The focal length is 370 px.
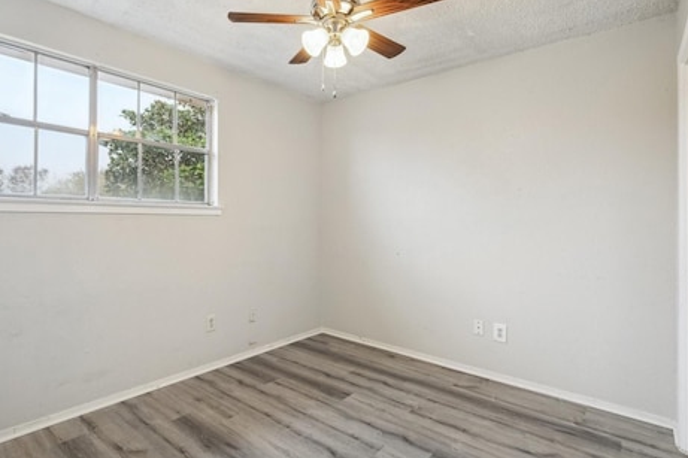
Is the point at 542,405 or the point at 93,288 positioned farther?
the point at 542,405

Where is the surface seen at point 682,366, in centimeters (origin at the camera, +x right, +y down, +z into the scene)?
(183, 75, 231)

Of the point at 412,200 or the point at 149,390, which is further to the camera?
the point at 412,200

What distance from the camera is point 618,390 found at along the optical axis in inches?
105

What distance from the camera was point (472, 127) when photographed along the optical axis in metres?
3.16

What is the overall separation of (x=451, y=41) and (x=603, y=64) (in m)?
0.99

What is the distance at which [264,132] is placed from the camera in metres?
3.41

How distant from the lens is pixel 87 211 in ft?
7.15

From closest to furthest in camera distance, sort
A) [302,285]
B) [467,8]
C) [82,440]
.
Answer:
[82,440], [467,8], [302,285]

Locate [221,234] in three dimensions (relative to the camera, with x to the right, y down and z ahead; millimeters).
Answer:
(-1065, 48, 3048)

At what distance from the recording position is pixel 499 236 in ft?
10.1

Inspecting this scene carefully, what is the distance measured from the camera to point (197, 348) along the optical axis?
9.43 ft

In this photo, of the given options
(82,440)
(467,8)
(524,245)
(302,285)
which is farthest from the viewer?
(302,285)

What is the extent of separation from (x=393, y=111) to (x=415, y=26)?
111cm

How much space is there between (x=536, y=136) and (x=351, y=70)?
1538mm

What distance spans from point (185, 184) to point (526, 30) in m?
2.69

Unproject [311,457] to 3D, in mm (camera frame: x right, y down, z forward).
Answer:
(-191, 1199, 1975)

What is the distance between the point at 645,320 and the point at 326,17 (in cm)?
265

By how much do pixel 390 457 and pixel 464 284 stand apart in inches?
62.6

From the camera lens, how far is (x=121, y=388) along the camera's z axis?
239 centimetres

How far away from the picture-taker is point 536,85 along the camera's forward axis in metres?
2.91

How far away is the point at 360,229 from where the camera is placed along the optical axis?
381 cm

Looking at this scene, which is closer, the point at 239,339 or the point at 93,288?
the point at 93,288
